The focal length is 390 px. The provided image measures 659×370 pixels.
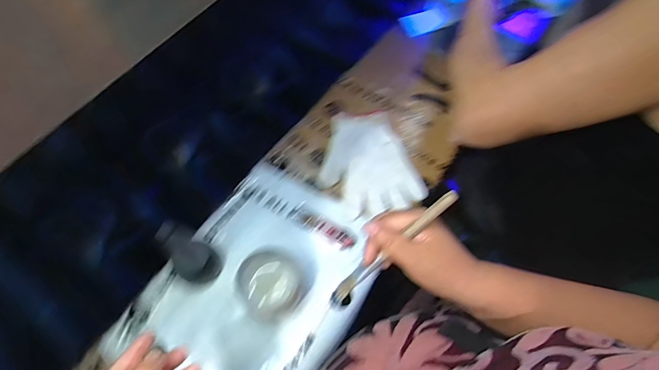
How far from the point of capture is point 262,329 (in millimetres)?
514

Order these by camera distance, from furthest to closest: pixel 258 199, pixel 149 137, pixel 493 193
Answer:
pixel 493 193 → pixel 149 137 → pixel 258 199

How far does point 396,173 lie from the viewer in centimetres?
61.8

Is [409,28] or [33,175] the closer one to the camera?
[33,175]

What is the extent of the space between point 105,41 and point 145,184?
23.1cm

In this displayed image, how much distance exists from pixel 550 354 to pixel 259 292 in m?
0.348

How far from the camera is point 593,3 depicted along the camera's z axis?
0.723 m

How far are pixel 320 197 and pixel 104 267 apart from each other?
346 mm

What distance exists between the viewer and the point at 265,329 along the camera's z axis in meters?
0.514

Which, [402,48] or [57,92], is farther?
[402,48]

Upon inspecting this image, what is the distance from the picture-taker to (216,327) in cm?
51.3

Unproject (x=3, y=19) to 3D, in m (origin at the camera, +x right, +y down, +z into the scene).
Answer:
(-0.448, -0.228, 0.546)

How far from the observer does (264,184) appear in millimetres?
606

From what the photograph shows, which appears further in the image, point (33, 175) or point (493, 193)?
point (493, 193)

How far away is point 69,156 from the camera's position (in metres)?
0.623

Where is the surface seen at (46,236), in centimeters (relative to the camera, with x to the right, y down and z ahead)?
(-43.2, 7.9, 60.5)

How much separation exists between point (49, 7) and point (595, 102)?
0.836 meters

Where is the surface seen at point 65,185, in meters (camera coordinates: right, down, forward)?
(-0.412, 0.001, 0.620)

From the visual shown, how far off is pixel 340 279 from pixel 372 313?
0.150 meters

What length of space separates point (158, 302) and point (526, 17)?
76.8 centimetres

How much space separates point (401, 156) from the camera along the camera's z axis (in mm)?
628

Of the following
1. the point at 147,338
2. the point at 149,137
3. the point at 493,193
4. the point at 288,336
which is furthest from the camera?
the point at 493,193

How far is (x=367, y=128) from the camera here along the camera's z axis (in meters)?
0.647
